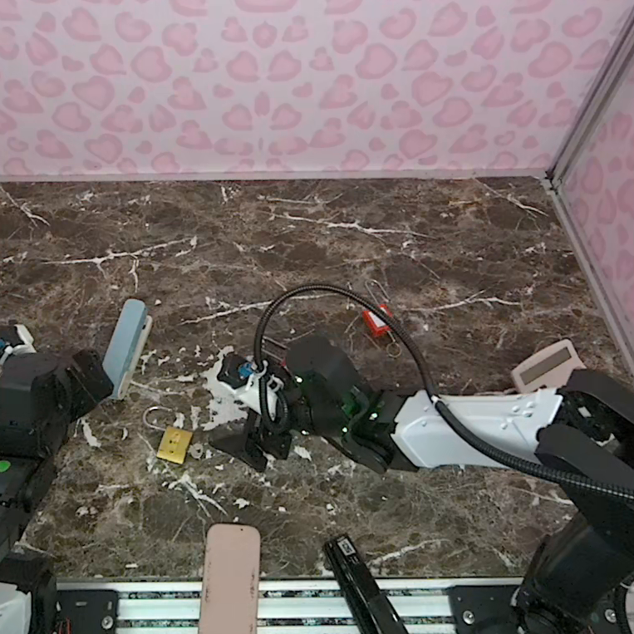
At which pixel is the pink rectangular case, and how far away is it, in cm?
(228, 623), 72.4 cm
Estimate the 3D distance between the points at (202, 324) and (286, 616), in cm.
42.7
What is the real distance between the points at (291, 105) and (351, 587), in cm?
77.1
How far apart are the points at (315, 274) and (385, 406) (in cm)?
42.5
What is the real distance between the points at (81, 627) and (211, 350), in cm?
40.4
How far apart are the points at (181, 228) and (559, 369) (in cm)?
66.1
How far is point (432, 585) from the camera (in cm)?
78.3
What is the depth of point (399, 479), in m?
0.862
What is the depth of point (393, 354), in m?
0.982
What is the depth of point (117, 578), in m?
0.794
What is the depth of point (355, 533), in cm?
81.6
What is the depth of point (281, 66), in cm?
108.0
